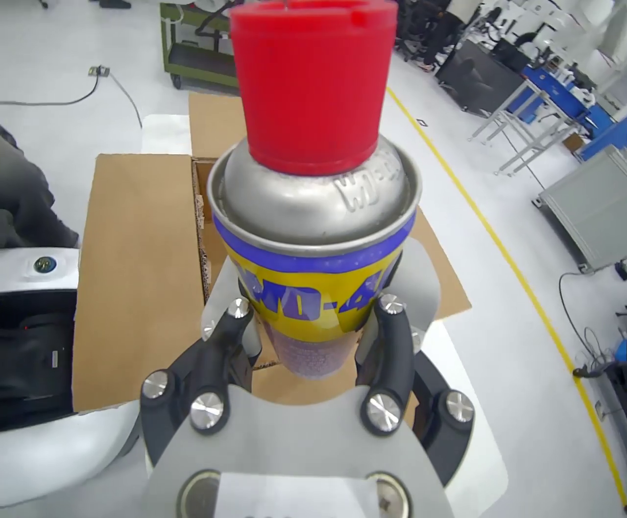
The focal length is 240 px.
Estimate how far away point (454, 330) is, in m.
1.325
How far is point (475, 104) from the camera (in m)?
3.172
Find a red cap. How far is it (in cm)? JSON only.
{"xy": [312, 64], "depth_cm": 4.5}
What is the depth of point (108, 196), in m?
0.272
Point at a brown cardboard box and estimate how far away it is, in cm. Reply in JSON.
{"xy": [151, 243], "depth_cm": 26.4}
